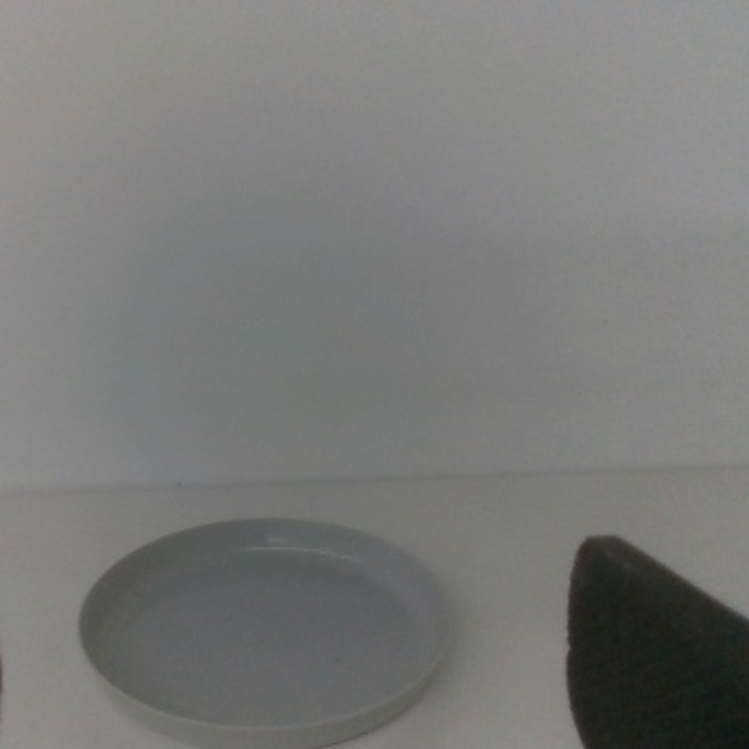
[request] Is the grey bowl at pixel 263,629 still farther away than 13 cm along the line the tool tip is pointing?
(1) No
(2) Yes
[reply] 2
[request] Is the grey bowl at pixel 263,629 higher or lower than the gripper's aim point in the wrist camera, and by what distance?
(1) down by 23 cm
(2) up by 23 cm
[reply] 1
